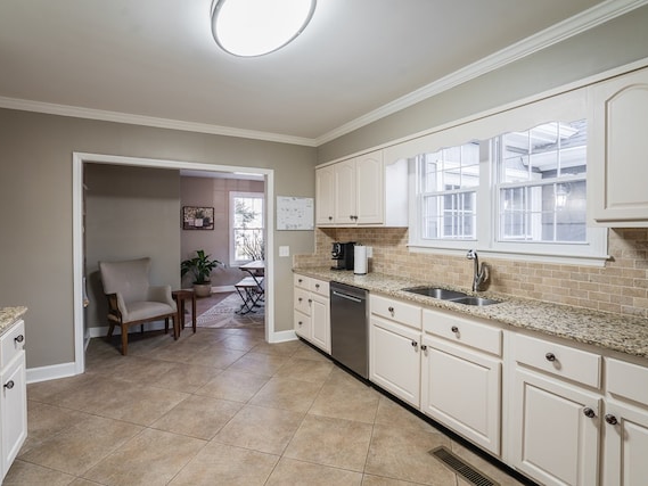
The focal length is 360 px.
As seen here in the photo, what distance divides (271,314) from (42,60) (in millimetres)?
3090

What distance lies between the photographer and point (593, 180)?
1795mm

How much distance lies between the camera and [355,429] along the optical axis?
2434 mm

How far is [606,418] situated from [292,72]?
8.64ft

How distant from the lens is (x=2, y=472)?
1726 mm

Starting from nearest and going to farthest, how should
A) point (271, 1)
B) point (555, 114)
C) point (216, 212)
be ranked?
point (271, 1) < point (555, 114) < point (216, 212)

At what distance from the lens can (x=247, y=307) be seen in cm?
608

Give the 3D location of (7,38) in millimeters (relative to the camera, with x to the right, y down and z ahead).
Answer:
(-1888, -1223, 2077)

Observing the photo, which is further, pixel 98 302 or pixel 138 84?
pixel 98 302

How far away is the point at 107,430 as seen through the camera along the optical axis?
238 cm

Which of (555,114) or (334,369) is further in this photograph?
(334,369)

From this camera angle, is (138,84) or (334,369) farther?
(334,369)

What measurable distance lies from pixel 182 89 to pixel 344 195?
6.08ft

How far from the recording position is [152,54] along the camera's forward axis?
2287 mm

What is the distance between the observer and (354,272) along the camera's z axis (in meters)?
3.82

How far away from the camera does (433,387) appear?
2392 mm

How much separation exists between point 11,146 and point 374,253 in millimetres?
3531

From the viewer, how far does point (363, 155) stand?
3.57 meters

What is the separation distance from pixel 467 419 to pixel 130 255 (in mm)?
4417

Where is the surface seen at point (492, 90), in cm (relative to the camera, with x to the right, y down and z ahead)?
(113, -102, 241)

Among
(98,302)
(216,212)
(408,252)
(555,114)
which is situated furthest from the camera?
(216,212)

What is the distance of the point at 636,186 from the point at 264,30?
1.87 meters

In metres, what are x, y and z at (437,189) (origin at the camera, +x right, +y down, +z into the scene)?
(1.03, -0.49, 3.25)
